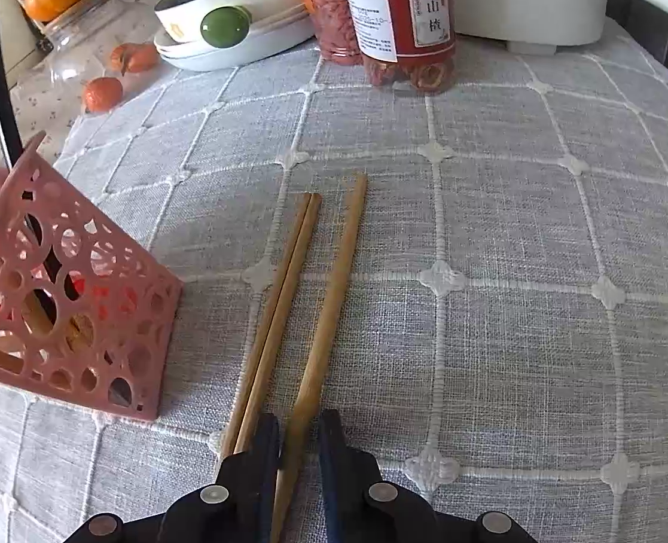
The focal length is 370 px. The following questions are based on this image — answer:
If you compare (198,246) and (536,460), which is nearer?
(536,460)

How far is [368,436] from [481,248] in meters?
0.083

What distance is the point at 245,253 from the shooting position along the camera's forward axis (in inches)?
6.29

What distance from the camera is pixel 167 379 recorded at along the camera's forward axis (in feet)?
0.451

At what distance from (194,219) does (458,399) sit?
14.8cm

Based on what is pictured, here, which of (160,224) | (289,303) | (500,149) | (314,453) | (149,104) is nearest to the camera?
(314,453)

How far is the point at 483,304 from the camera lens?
12.7 centimetres

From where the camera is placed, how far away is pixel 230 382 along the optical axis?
0.131m

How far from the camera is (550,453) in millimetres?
95

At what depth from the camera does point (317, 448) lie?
113 millimetres

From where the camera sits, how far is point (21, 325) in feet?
0.246

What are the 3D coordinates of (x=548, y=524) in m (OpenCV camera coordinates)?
(0.072, 0.076, 0.082)

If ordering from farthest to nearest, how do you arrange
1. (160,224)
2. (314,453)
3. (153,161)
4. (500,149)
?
(153,161) → (160,224) → (500,149) → (314,453)

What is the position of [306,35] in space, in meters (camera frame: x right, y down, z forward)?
(-0.017, -0.187, 0.246)

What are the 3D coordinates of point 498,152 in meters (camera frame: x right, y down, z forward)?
(0.080, -0.060, 0.162)

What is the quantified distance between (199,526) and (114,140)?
29.9 centimetres

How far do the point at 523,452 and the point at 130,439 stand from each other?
0.153 metres

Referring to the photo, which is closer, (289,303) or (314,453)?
(314,453)

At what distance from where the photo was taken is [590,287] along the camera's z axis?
12.0cm

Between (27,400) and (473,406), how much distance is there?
8.96 inches

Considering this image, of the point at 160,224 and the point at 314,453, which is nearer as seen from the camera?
the point at 314,453

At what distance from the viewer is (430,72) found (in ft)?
0.606

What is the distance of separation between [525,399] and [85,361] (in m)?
0.148
